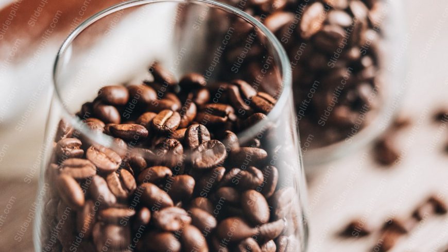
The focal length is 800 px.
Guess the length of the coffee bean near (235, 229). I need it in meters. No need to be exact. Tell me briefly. The longest visible dimension of the coffee bean near (235, 229) is 0.01 m.
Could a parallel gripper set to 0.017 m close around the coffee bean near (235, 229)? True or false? True
